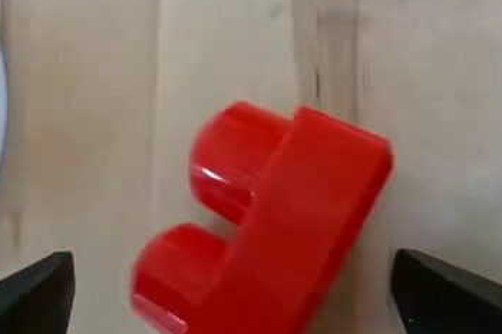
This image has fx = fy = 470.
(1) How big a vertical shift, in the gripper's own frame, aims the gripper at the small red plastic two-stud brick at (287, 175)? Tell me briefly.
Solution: Around 27 millimetres up, I think.
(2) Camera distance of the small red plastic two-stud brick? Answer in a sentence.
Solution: It's about 89 millimetres away.
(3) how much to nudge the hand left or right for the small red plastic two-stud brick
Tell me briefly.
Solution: 8 millimetres to the right.
